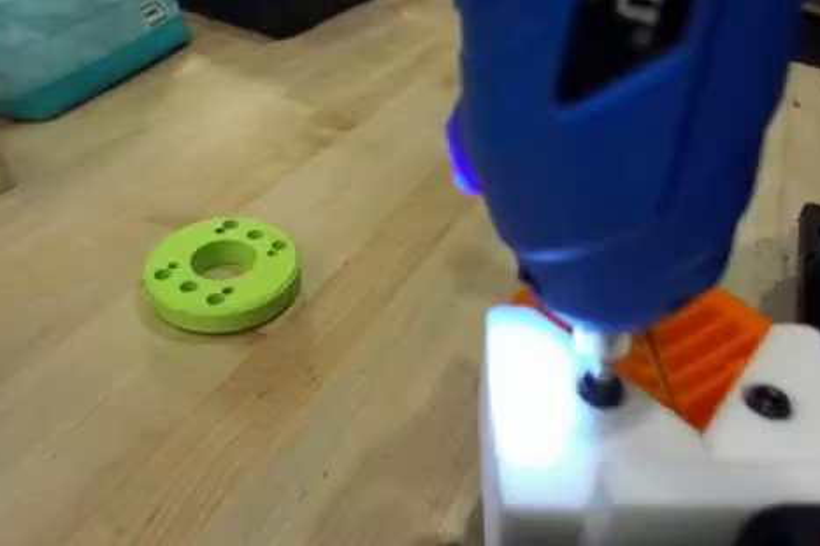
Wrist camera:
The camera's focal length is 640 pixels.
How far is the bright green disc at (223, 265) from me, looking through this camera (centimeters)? 40.5
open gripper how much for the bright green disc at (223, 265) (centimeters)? 8.7
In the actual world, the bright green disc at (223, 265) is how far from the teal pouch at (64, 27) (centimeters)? 28.8
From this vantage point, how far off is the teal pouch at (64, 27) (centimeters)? 52.7
